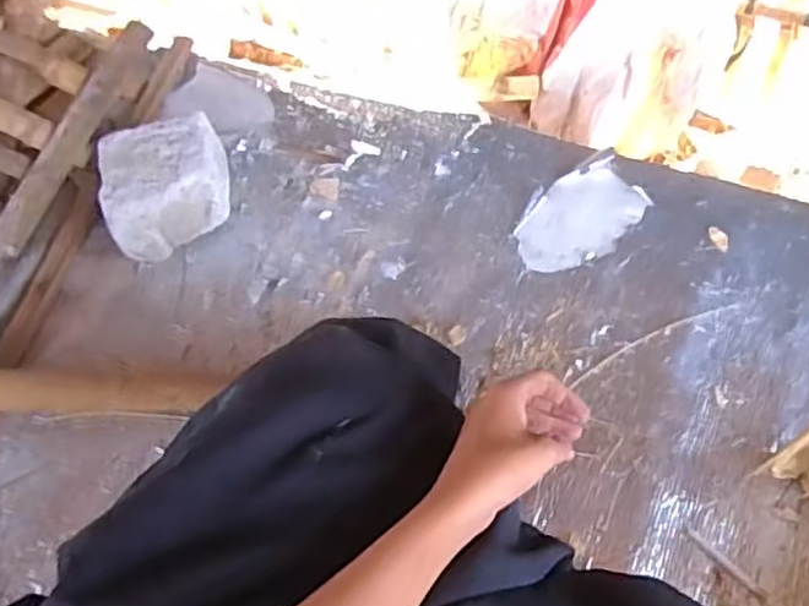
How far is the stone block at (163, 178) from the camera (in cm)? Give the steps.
Edges: (159, 120), (159, 262)
Physical size ~ 15.1 cm
Size in the image = 262 - 120 = 142 px
Focal length ~ 760 px
Depth = focal length * physical size / size in the image = 760 * 15.1 / 142 = 80.8 cm
